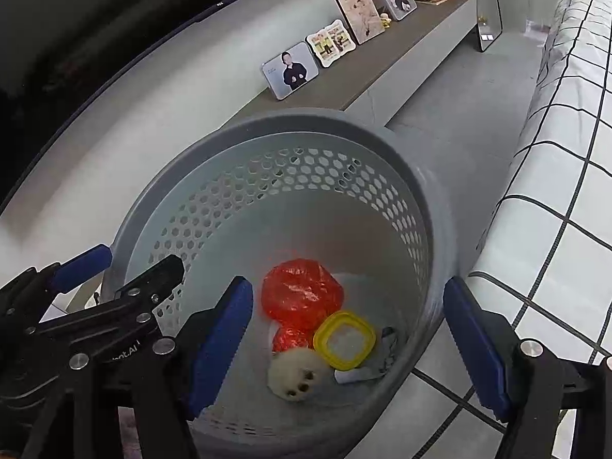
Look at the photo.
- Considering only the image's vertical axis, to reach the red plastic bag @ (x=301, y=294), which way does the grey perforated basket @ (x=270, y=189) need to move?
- down
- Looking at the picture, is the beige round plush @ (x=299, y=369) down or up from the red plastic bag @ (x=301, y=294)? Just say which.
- down
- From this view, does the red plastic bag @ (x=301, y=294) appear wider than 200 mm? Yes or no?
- no
